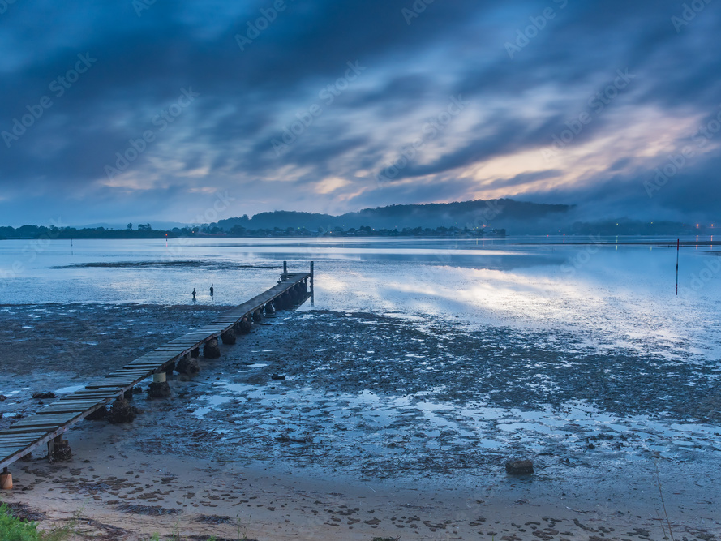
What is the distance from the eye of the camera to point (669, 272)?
47902mm

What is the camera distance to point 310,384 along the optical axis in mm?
13369

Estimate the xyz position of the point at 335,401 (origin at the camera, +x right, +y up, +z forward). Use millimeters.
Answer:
(-554, -2898, 12004)

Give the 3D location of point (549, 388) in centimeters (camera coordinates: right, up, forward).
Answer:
(443, -278, 1274)

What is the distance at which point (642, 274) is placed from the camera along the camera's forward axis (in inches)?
1834

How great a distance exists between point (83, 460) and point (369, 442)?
4.73 metres

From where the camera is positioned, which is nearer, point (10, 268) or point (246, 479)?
point (246, 479)

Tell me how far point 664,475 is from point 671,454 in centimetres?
88

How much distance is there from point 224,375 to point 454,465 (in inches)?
316

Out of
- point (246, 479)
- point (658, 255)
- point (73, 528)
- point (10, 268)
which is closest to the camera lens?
point (73, 528)

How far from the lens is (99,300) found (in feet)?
101

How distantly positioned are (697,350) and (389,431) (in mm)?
11643

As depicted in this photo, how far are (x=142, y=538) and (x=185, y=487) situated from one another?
1734 millimetres

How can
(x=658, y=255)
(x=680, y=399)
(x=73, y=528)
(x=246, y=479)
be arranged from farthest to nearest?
(x=658, y=255), (x=680, y=399), (x=246, y=479), (x=73, y=528)

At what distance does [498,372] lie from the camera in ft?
46.8

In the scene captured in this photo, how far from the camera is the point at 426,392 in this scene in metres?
12.6

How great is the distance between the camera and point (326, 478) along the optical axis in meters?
8.26

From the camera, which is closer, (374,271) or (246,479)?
(246,479)

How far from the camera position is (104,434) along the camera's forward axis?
1005 centimetres

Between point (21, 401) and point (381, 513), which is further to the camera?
point (21, 401)

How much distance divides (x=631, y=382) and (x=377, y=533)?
29.8 ft

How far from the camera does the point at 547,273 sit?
47710 millimetres

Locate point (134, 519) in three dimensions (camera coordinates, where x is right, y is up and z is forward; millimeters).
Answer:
(-2791, -3072, 6737)
